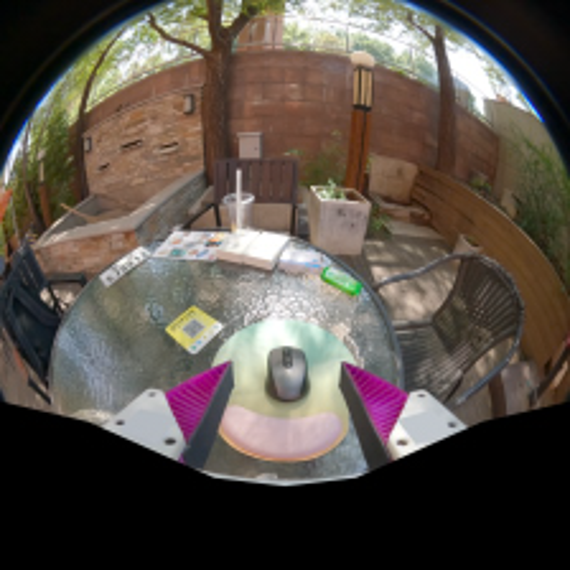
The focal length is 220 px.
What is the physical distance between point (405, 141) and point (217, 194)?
3.16 m

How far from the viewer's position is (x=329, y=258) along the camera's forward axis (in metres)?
0.56

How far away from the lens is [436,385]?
617 millimetres

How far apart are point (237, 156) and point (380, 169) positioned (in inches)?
85.68

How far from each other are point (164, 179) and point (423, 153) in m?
4.20

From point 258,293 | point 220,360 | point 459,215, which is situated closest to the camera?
point 220,360

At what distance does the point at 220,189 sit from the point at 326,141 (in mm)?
2471

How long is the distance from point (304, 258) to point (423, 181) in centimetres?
331.7

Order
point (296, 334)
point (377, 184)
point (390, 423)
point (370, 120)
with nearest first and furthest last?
point (390, 423)
point (296, 334)
point (370, 120)
point (377, 184)

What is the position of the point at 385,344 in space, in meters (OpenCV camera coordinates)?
(0.184, 0.111, 0.370)

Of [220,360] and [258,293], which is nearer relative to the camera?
[220,360]

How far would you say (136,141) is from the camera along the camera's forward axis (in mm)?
2297

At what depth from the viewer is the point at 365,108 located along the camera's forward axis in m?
1.48

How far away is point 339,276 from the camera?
0.49 meters

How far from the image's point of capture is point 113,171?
2548 mm

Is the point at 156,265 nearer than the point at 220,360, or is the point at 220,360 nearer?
the point at 220,360

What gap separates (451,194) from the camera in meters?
2.06

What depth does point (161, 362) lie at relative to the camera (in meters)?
0.32

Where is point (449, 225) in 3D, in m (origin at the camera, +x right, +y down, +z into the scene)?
(2.146, -0.774, 2.246)

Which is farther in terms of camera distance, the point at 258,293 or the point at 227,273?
the point at 227,273

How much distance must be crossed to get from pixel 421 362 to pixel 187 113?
3639 mm

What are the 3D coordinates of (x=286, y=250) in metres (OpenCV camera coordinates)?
(0.002, -0.085, 0.561)

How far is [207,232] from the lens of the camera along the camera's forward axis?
0.66m
